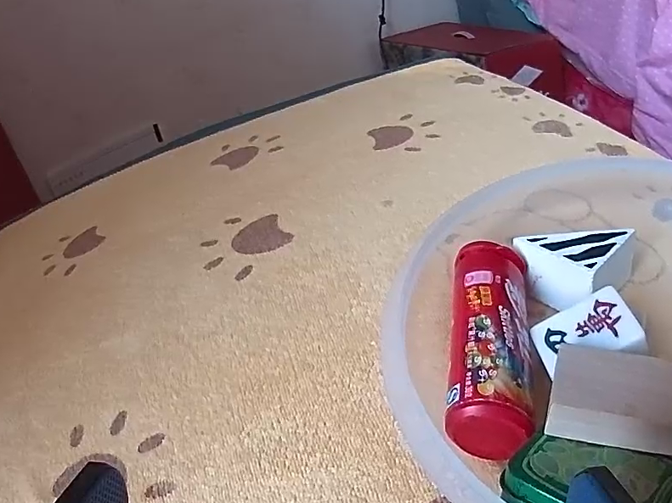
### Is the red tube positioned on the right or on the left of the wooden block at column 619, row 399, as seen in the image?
left

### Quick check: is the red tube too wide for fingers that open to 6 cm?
nope

